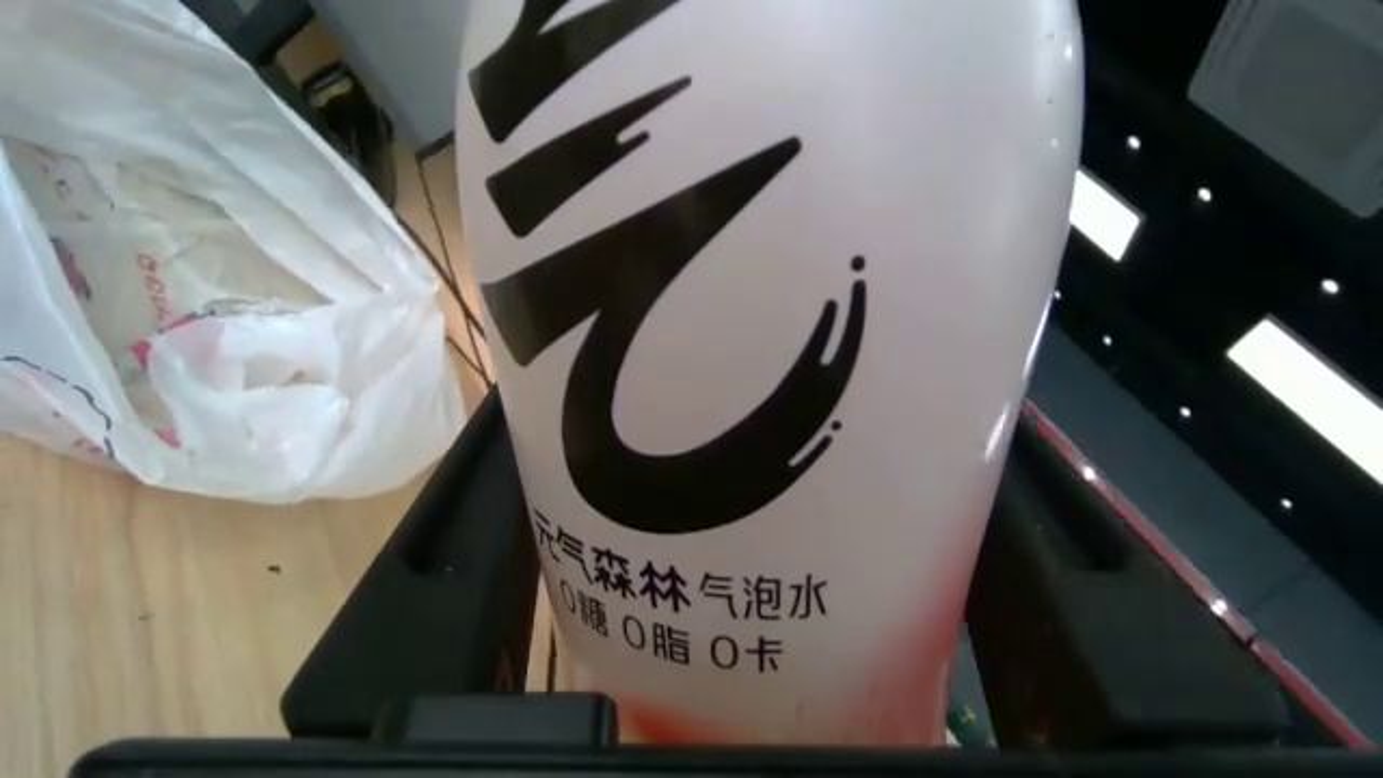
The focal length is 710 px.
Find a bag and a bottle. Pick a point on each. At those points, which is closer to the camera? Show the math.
Bag: at (223, 327), depth ≈ 36.0 cm
Bottle: at (766, 171), depth ≈ 5.9 cm
Depths: 5.9 < 36.0
Closer to the camera: bottle
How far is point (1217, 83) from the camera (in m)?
2.596
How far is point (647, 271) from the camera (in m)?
0.064
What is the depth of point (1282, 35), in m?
2.297
